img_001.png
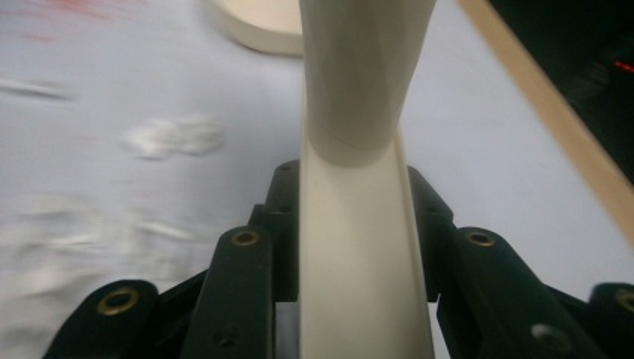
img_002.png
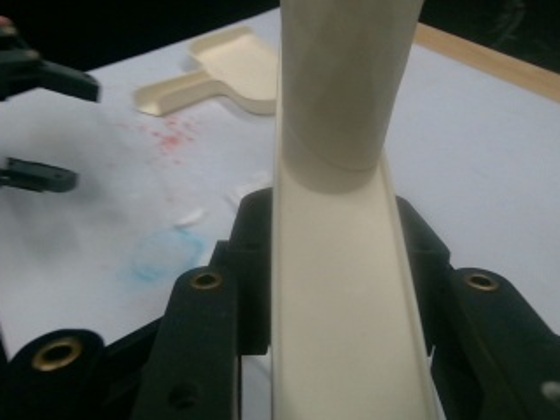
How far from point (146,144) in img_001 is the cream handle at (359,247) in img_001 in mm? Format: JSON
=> {"result_mm": 120}
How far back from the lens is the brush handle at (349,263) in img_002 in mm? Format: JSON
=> {"result_mm": 78}
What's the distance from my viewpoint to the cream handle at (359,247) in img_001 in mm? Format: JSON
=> {"result_mm": 76}
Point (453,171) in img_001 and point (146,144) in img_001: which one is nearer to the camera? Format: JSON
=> {"result": "point (146,144) in img_001"}
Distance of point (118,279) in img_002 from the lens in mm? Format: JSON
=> {"result_mm": 256}
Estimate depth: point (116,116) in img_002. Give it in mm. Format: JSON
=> {"result_mm": 384}
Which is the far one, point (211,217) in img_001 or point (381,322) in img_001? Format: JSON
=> {"result": "point (211,217) in img_001"}
